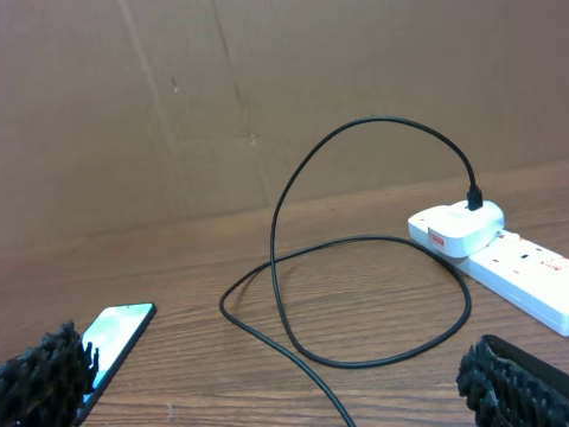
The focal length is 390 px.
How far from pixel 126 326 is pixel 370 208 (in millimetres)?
359

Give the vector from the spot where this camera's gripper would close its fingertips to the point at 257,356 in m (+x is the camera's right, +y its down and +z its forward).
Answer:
(-0.025, 0.098, 0.261)

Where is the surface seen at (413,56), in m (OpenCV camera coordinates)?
(0.180, -0.220, 0.533)

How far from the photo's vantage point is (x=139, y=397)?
1.133 feet

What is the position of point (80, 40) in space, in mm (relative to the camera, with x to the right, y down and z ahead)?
(-322, -272, 602)

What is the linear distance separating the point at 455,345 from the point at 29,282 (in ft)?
2.102

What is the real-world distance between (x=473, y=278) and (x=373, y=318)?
107mm

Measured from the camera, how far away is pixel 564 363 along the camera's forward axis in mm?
273

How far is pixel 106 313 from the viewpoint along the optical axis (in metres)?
0.471

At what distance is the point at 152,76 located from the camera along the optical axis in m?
0.608

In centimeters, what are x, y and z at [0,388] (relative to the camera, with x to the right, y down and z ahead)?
(-4.9, 3.0, 6.6)

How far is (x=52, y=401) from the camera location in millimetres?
79

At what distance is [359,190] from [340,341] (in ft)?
1.076

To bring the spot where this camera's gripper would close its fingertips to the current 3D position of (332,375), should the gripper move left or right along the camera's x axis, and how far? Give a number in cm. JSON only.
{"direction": "right", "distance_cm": 3.9}

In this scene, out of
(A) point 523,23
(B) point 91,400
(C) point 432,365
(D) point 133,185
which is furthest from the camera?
(D) point 133,185

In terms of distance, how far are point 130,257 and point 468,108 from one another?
562 mm

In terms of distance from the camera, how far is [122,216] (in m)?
0.730

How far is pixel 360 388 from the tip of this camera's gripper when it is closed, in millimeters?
235

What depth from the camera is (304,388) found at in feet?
1.023

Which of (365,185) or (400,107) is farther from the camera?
(365,185)

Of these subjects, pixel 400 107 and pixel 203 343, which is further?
pixel 400 107

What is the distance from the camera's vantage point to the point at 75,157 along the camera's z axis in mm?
694

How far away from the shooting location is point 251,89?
0.591 metres

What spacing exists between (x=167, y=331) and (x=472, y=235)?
0.330m

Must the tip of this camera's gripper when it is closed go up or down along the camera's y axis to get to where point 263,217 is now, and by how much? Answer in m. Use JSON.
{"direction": "up", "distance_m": 0.028}

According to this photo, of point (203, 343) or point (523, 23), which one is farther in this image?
point (523, 23)

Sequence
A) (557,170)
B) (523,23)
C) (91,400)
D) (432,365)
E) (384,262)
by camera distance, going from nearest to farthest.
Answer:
(432,365)
(91,400)
(384,262)
(523,23)
(557,170)
